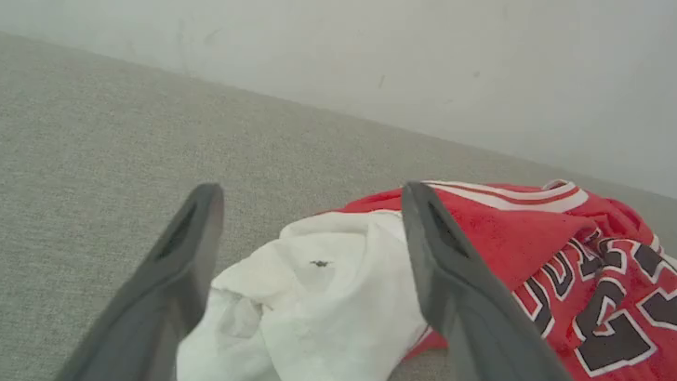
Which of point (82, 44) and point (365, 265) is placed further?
point (82, 44)

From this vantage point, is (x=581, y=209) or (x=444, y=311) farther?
(x=581, y=209)

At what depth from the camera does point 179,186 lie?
281mm

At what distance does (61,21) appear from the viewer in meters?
0.511

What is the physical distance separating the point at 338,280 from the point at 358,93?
460 millimetres

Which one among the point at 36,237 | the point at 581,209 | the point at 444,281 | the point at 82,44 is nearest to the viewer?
the point at 444,281

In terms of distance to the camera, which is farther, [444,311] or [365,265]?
[365,265]

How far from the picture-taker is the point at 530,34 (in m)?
0.588

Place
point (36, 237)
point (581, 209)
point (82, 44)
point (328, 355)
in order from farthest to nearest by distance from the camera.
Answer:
point (82, 44) > point (581, 209) > point (36, 237) > point (328, 355)

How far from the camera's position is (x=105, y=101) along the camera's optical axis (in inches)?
13.15

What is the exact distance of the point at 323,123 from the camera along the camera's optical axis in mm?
418

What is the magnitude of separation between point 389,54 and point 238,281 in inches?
17.50

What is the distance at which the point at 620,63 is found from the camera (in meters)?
0.632

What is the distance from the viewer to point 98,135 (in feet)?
0.976

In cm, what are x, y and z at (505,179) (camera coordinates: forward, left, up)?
(44.1, -15.7, 1.0)

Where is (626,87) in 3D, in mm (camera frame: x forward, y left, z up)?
(659, -417, 148)

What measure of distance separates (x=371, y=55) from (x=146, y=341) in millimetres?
553

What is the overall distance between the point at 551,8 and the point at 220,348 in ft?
1.889

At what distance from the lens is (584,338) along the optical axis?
10.14 inches

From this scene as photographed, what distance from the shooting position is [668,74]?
0.651 metres

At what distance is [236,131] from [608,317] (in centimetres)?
27.1

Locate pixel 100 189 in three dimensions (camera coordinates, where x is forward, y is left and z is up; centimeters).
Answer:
(26.0, 13.5, 0.0)

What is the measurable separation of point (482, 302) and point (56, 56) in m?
0.423
